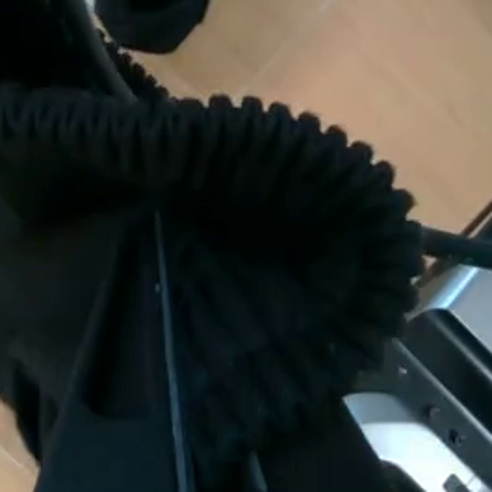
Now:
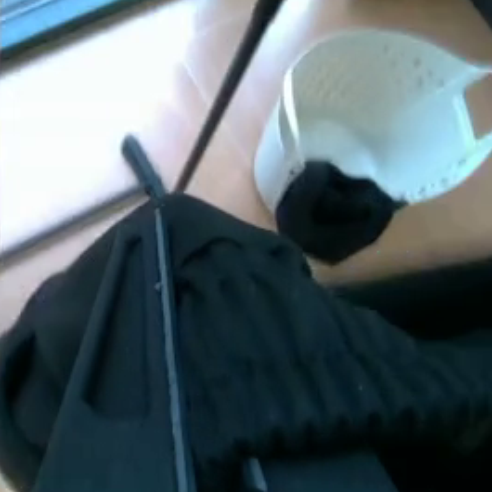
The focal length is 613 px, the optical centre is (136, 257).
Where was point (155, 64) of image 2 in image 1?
out of view
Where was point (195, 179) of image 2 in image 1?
out of view
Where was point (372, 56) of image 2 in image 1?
out of view
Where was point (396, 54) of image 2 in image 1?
out of view
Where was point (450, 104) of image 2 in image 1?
out of view
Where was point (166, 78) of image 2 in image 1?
out of view
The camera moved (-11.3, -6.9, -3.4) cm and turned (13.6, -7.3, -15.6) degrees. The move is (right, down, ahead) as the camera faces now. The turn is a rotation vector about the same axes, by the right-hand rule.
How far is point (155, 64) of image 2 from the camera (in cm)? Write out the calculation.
In image 1: out of view, so can't triangulate
Estimated depth: about 137.0 cm
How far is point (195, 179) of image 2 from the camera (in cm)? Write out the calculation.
In image 1: out of view, so can't triangulate
Estimated depth: about 135.3 cm
